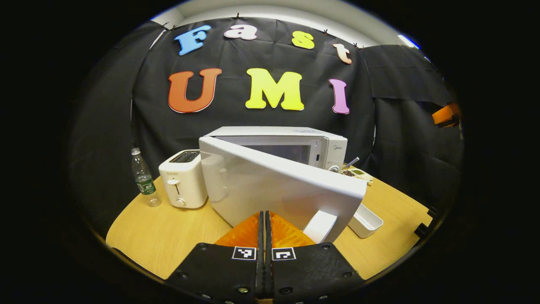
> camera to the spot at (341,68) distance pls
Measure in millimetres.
710 mm
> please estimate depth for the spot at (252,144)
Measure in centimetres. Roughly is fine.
32 cm
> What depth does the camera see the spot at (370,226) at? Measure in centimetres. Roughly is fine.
24 cm
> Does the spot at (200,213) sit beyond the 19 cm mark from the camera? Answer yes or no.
yes
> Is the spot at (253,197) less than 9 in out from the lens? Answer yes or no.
yes
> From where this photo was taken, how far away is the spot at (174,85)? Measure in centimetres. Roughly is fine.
50 cm
